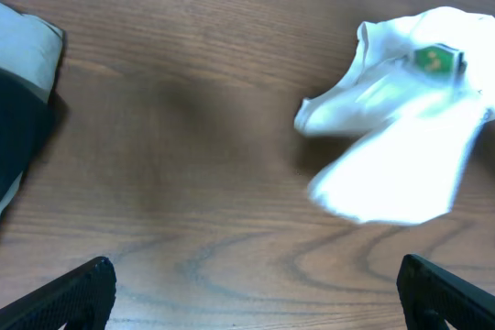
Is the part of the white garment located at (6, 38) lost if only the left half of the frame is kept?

No.

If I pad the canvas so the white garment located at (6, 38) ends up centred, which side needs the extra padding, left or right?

Left.

